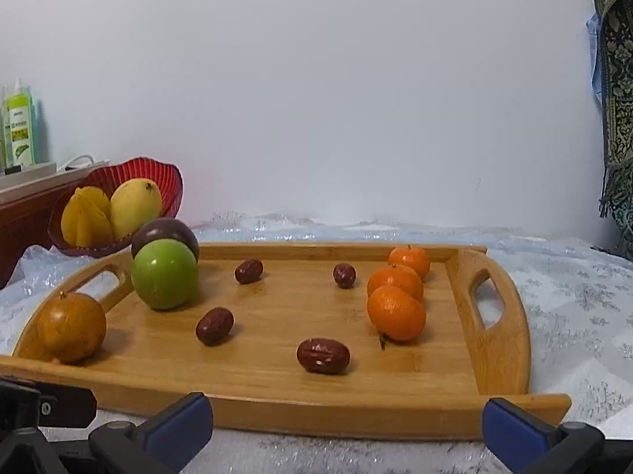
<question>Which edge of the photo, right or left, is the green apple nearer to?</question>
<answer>left</answer>
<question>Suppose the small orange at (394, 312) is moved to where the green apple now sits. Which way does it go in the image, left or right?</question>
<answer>left</answer>
